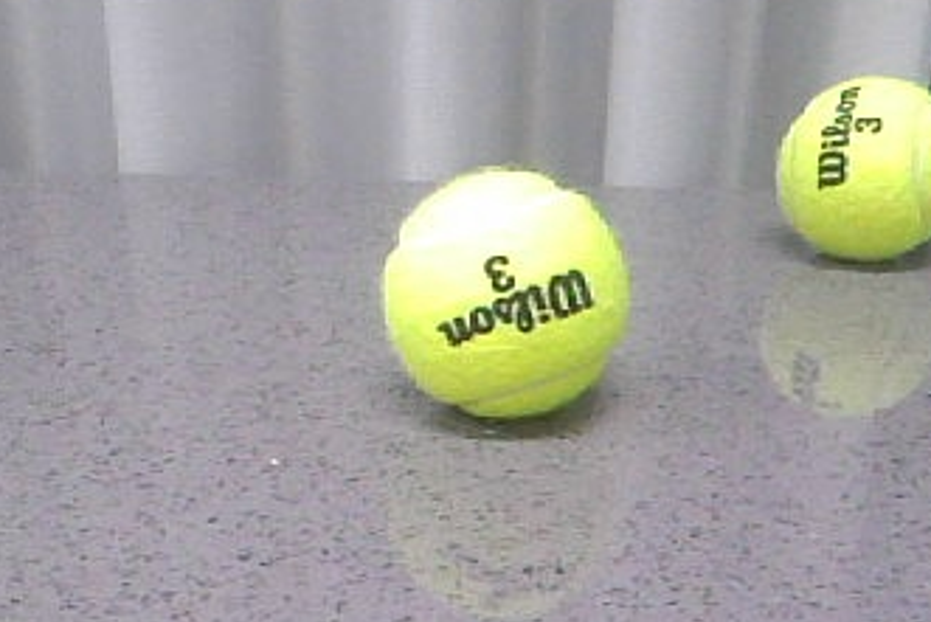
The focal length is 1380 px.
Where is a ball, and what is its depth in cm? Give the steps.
Pixel: (507, 274)
Edge pixels: (506, 170), (506, 417)
Size in the image = 417 − 170 = 247 px
Real size ≈ 6.6 cm
Depth = focal length × real size ÷ size in the image = 1380 × 6.6 ÷ 247 = 36.9 cm
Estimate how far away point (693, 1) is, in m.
0.621
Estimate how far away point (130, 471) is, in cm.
35.8
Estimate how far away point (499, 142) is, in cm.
65.7
